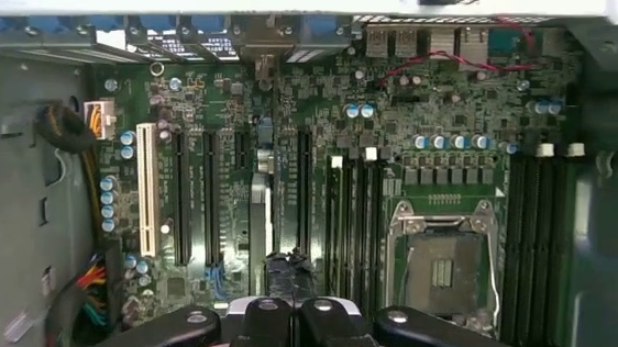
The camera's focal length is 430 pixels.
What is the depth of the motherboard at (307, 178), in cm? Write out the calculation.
True size ≈ 29.6 cm
Edges: (102, 176), (545, 181)
Size in pixels = √((545 − 102)² + (181 − 176)²) = 443 px
Depth = focal length × true size / size in pixels = 430 × 29.6 / 443 = 28.7 cm
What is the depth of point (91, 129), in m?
0.25
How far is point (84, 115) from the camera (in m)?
0.28
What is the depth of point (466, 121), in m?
0.29
